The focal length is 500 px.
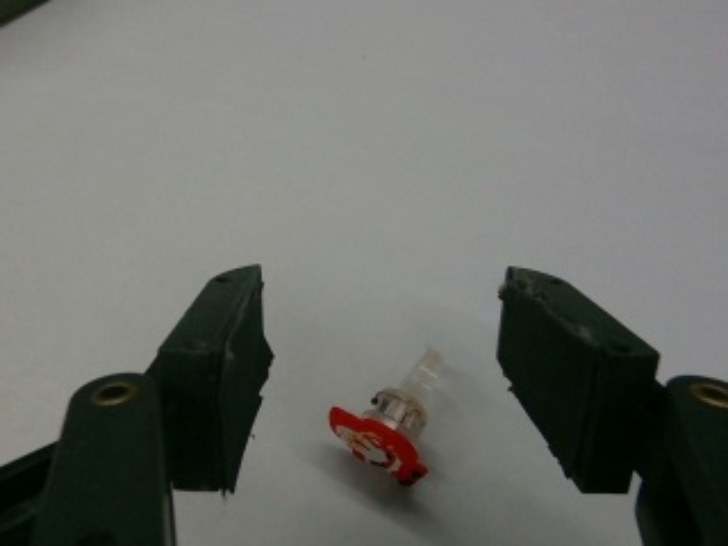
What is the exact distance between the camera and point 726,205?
0.608ft

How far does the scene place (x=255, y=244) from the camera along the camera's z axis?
0.173 metres

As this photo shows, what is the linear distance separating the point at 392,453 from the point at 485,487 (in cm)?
2.9

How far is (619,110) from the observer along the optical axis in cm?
22.2

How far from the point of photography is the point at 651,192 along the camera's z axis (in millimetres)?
190

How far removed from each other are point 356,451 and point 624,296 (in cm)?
9.9

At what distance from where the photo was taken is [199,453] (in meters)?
0.066

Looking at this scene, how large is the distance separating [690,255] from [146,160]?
20.7 centimetres

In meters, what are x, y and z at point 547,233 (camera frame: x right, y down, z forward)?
(0.064, -0.014, 0.177)

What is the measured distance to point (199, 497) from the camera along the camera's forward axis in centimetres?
12.2

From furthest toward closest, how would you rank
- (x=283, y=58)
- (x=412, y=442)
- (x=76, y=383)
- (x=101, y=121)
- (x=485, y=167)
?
1. (x=283, y=58)
2. (x=101, y=121)
3. (x=485, y=167)
4. (x=76, y=383)
5. (x=412, y=442)

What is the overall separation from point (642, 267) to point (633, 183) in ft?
0.139

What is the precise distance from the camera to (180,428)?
2.57 inches

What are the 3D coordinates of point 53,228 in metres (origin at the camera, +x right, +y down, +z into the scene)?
(-0.116, -0.017, 0.178)

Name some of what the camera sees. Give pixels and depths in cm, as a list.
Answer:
- small fitting (390, 422): 11.1 cm

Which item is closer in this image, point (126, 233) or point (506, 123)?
point (126, 233)

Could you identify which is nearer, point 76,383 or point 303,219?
point 76,383

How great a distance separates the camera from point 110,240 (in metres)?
0.174
